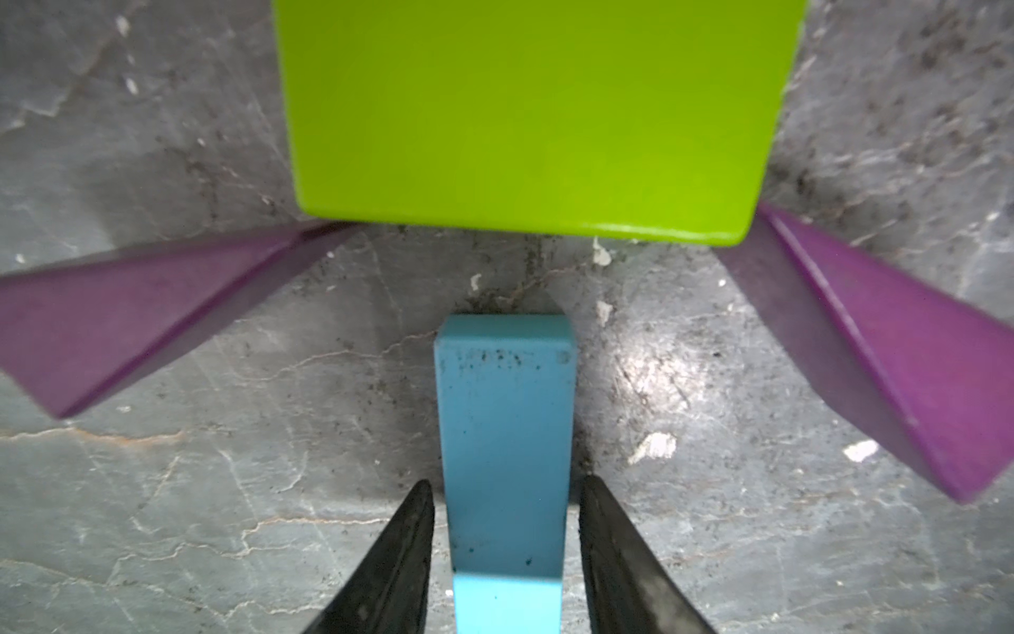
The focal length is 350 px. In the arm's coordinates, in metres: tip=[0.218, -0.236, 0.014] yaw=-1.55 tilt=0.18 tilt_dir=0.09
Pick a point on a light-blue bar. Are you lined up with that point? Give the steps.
Light-blue bar: pixel (504, 439)
Where the gripper would land: (505, 503)
Gap right in the image: about 0.001 m
Gap up in the image: about 0.029 m
Image right, in the arm's axes = (cos(yaw), sin(yaw)) = (cos(-1.55), sin(-1.55)) = (0.021, -1.000)
Image up, in the arm's axes = (-sin(yaw), cos(yaw)) = (1.000, 0.021)
Move = gap right * image right + gap up * image up = 0.001 * (0.021, -1.000) + 0.029 * (1.000, 0.021) = (0.029, 0.000) m
New position = tip + move = (0.218, -0.236) + (0.029, 0.000) = (0.247, -0.236) m
Distance to move = sqrt(0.029^2 + 0.000^2) = 0.029 m
Lined up (within 0.02 m)? 0.029 >= 0.02, so no
